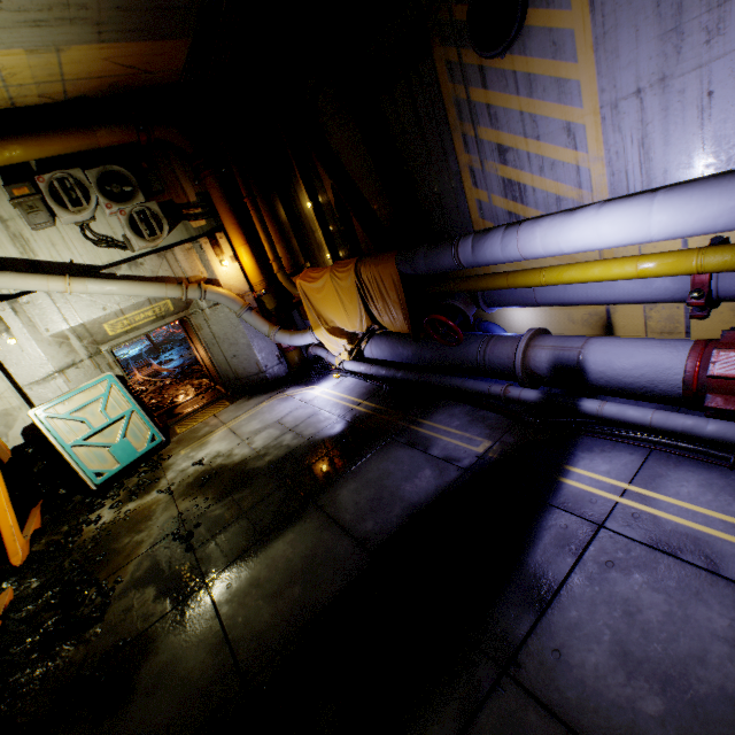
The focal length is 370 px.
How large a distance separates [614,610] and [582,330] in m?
4.10

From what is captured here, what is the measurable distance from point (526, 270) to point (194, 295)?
7.35 meters

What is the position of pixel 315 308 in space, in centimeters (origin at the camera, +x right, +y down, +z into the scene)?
(-127, -144, 895)

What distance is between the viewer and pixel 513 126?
503 centimetres

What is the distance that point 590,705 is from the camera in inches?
89.1

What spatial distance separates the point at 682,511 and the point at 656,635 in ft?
3.82

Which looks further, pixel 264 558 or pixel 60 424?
pixel 60 424

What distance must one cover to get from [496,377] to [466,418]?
2.96ft

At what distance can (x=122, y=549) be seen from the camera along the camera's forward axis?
5.50m

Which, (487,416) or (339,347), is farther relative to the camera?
(339,347)

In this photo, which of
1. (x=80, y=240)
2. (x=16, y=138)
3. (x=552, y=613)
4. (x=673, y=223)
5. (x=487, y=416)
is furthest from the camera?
(x=80, y=240)

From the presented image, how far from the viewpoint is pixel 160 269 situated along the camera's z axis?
28.2 ft

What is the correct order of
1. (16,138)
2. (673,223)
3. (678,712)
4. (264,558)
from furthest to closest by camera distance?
(16,138) > (264,558) > (673,223) > (678,712)

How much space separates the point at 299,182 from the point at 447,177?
4.84 meters

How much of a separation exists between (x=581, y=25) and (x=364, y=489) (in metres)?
5.90

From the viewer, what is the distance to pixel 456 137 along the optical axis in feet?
18.8

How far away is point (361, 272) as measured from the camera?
23.6 ft

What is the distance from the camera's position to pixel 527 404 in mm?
4980

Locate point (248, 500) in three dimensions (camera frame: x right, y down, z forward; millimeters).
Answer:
(-1785, 1992, 5520)

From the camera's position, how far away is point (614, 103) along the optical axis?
4.12 meters

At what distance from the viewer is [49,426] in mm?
7172

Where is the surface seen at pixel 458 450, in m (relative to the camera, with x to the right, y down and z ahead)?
(1.21, 1.10, 4.87)

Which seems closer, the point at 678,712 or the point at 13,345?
the point at 678,712
